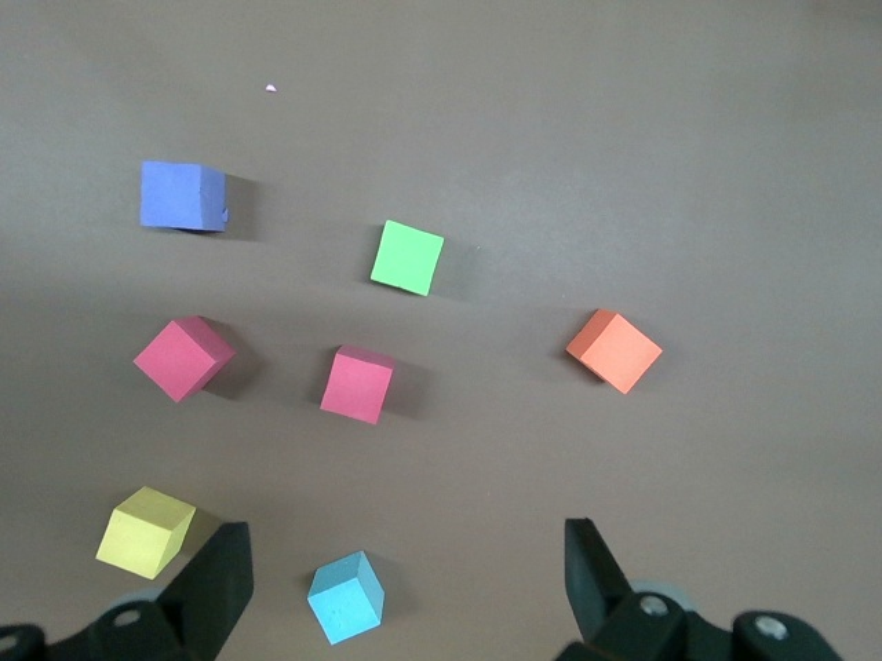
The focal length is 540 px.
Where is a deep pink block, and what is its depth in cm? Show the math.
Location: (182, 358)
Edges: (157, 385), (211, 328)
Apparent size = sqrt((211 - 157)**2 + (385 - 328)**2) = 79 px
True size ~ 7.9 cm
Depth = focal length * true size / apparent size = 540 * 7.9 / 79 = 54.0 cm
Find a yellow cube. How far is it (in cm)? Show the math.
Location: (148, 526)
Edges: (111, 518), (180, 546)
Apparent size = sqrt((180 - 111)**2 + (546 - 518)**2) = 74 px
True size ~ 7.6 cm
Depth = focal length * true size / apparent size = 540 * 7.6 / 74 = 55.5 cm
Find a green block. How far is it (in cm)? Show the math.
Location: (408, 254)
Edges: (398, 287), (415, 228)
Apparent size = sqrt((415 - 398)**2 + (287 - 228)**2) = 61 px
True size ~ 5.8 cm
Depth = focal length * true size / apparent size = 540 * 5.8 / 61 = 51.3 cm
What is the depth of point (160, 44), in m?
0.544
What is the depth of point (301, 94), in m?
0.553
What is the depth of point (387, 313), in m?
0.583
